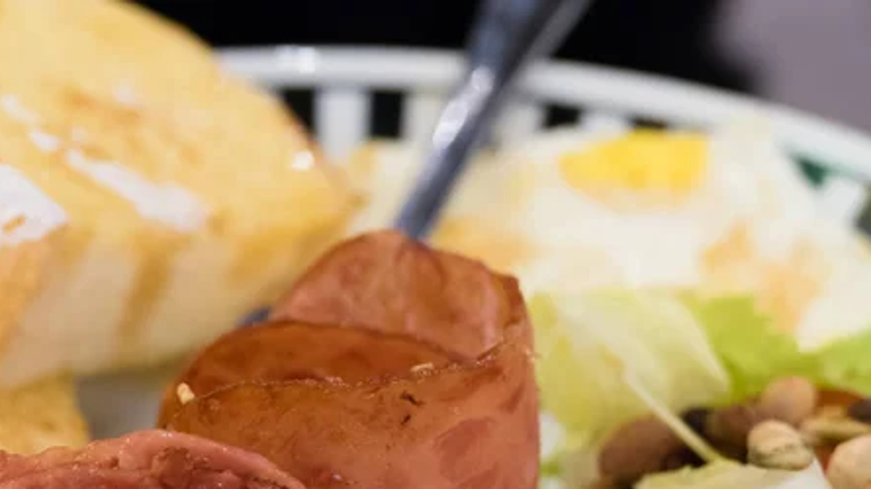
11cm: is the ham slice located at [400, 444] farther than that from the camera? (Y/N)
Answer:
Y.
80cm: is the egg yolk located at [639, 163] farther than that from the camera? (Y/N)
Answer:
N.
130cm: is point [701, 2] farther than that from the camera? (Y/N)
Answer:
N.
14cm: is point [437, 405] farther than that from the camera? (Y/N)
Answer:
Y.
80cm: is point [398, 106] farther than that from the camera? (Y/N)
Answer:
N.
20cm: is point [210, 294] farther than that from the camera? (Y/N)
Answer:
Y.
